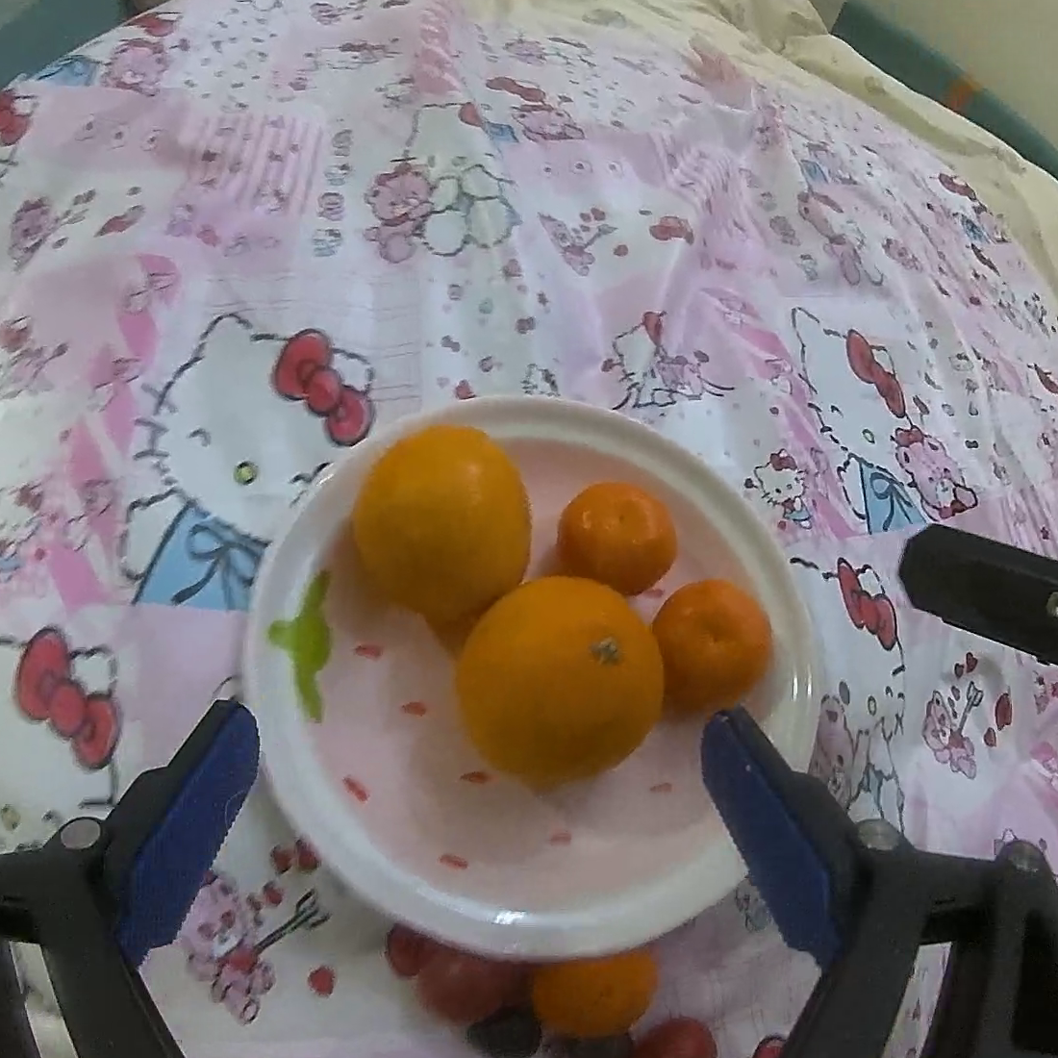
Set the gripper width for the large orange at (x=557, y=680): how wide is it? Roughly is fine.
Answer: around 6 centimetres
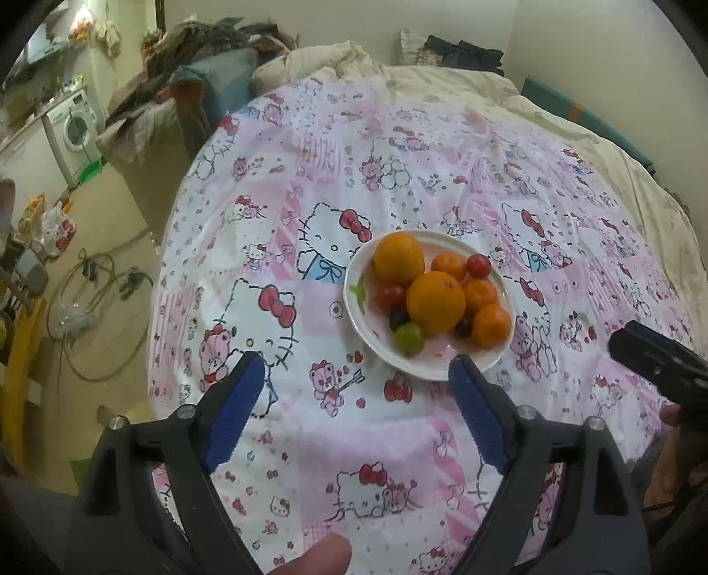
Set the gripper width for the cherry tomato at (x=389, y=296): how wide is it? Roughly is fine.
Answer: around 3 centimetres
